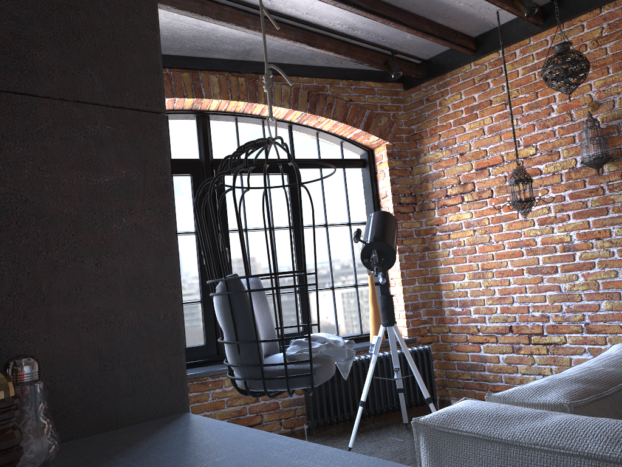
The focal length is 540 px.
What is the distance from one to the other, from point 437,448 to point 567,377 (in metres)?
0.58

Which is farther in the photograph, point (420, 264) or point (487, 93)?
point (420, 264)

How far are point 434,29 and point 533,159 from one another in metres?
1.13

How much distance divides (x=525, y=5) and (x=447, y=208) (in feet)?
5.16

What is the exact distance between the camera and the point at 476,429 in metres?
1.30

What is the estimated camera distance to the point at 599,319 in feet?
11.3

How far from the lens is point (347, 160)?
4612mm

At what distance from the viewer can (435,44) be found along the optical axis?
13.3 feet

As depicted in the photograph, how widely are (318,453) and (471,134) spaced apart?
3850 mm

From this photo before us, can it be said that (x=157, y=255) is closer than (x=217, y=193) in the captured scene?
Yes

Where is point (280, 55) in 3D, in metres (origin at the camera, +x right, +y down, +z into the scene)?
(-0.22, -1.34, 3.98)

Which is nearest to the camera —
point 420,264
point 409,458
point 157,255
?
point 157,255

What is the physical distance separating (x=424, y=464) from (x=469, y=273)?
9.63 ft

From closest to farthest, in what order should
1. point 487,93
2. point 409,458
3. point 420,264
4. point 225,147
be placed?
point 409,458 < point 487,93 < point 420,264 < point 225,147

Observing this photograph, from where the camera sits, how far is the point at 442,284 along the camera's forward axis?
14.2ft

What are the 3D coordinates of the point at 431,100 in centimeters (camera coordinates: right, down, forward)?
(98, -111, 437)

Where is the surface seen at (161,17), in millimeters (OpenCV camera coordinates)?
(-912, -1337, 3283)

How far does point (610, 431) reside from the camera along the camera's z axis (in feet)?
3.73

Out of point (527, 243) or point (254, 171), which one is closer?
point (527, 243)

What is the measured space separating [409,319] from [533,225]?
122 centimetres

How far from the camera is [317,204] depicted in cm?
4245

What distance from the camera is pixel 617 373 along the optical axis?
5.67 feet

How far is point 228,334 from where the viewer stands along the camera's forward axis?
2.30 meters
